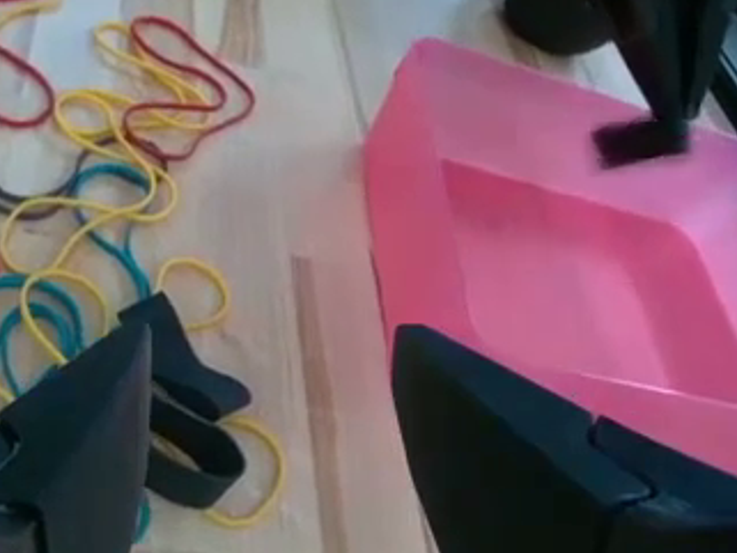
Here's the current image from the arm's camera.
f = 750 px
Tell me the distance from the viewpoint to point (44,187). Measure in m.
0.301 m

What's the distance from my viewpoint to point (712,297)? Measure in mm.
492 mm

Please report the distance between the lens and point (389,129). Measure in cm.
38.2 cm

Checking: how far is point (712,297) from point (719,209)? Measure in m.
0.054 m

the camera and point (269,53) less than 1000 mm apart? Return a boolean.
true

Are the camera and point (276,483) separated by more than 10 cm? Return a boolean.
true

